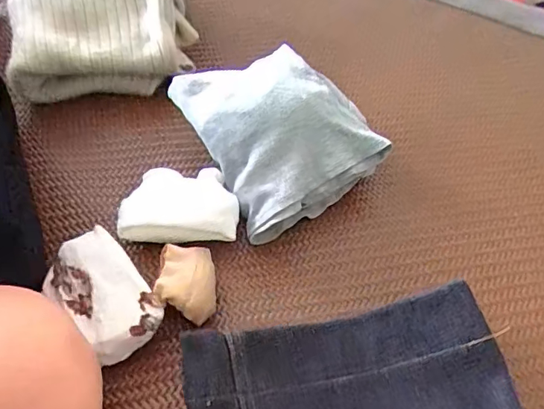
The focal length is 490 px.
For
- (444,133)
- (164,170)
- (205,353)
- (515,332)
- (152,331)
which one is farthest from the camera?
(444,133)

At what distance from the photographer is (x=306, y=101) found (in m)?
0.434

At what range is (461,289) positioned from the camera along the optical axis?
345 millimetres

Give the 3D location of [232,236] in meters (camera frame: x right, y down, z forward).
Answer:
(-0.033, 0.027, 0.415)

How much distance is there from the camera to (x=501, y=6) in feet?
2.201

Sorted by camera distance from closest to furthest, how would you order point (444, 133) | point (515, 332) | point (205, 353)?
1. point (205, 353)
2. point (515, 332)
3. point (444, 133)

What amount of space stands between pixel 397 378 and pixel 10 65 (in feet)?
1.493

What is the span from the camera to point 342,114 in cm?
45.0

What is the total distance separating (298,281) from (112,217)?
181 millimetres

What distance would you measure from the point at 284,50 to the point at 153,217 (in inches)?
8.34

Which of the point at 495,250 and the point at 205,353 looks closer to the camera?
the point at 205,353

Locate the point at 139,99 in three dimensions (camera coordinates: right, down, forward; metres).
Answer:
(-0.144, -0.114, 0.536)

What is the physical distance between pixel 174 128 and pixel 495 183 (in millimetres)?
330

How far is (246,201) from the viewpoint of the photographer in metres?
0.418

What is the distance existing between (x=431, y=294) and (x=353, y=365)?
0.074 meters

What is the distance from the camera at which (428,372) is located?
0.331 m

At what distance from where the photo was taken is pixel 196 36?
1.922 ft

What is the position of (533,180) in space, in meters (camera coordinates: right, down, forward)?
(0.263, -0.024, 0.496)

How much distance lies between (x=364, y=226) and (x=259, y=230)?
104 mm

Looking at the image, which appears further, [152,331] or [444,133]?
[444,133]

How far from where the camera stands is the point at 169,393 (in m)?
0.341

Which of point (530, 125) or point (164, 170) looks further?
point (530, 125)

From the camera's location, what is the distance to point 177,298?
362mm
